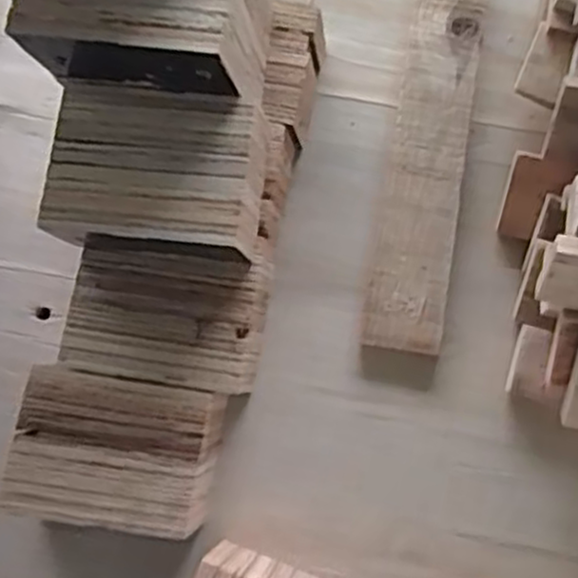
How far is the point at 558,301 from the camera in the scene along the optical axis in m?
0.466

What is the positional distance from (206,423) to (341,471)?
112 millimetres

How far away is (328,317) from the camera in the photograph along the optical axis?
0.571 m

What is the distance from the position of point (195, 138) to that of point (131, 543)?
11.25 inches

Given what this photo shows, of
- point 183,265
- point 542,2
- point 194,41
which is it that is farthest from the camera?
point 542,2

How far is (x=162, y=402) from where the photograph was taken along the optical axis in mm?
512

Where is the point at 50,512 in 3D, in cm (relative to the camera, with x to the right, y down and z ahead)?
(-14.4, 13.6, 51.5)

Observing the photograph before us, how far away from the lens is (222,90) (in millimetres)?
464

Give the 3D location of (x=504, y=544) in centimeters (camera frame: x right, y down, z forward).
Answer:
(15.3, 17.8, 53.9)

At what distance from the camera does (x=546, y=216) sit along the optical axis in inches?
20.71

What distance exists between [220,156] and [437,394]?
0.769ft

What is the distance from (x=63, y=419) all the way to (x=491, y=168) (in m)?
0.352

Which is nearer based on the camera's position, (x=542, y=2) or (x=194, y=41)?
(x=194, y=41)

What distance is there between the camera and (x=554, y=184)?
0.529m

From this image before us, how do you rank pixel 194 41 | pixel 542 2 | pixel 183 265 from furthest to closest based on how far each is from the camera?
pixel 542 2
pixel 183 265
pixel 194 41

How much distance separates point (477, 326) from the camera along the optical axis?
1.822ft

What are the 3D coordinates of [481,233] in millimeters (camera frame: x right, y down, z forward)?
(147, -42, 560)

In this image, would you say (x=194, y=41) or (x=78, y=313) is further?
(x=78, y=313)

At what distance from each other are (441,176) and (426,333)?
0.391 ft

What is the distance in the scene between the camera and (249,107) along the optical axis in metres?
0.467

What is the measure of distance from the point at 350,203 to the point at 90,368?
213 millimetres

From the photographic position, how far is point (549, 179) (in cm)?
53.0
